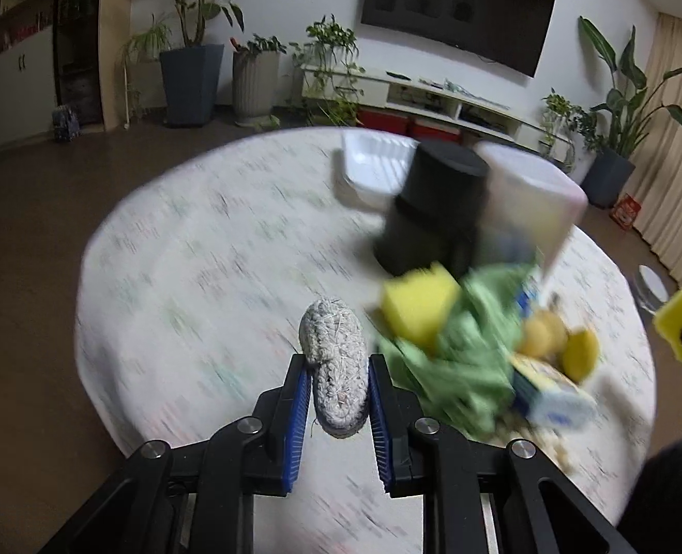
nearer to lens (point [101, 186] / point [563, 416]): point [563, 416]
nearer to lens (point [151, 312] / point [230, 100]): point [151, 312]
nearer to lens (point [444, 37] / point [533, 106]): point [444, 37]
